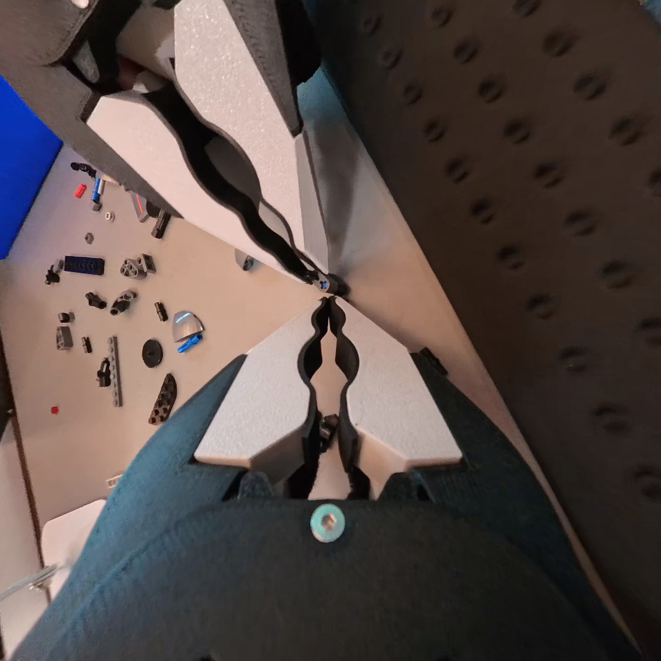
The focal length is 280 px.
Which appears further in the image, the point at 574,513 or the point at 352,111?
the point at 352,111

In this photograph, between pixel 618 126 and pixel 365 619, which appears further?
pixel 618 126

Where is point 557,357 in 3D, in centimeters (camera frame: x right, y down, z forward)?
(8.4, 1.0, 10.3)

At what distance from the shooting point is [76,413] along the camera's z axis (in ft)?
0.94

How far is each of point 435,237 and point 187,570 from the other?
5.30 inches

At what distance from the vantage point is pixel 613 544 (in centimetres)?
10.0

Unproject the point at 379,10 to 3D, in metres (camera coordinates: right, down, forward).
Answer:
(0.023, -0.150, 0.130)

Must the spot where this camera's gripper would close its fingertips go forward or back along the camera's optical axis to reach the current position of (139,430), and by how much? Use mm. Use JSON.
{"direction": "forward", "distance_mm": 90}

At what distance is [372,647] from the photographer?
37 millimetres

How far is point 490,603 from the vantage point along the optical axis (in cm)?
4.1

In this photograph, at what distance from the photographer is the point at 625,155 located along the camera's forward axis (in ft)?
0.31

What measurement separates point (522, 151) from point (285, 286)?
131 millimetres

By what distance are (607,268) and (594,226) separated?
16 millimetres

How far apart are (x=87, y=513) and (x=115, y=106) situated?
0.35 meters

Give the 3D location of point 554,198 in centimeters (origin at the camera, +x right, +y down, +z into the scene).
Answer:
(8.3, -4.9, 10.3)

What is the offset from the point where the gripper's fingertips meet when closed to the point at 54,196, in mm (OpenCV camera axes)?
(-302, -132, 152)

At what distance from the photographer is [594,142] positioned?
9.8 centimetres

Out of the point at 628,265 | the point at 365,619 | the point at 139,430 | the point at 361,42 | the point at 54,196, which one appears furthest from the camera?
the point at 54,196

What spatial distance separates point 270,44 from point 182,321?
17.9cm

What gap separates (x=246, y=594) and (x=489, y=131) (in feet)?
0.52

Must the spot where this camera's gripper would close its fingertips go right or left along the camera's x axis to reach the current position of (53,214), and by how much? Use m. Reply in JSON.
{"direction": "left", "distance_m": 0.305}

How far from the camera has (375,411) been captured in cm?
7.5

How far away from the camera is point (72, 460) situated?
0.29 metres

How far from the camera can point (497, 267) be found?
11.1cm

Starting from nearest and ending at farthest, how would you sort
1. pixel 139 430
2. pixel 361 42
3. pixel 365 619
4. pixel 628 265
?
pixel 365 619 → pixel 628 265 → pixel 361 42 → pixel 139 430

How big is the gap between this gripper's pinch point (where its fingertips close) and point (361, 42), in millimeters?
126

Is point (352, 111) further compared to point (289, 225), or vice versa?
point (352, 111)
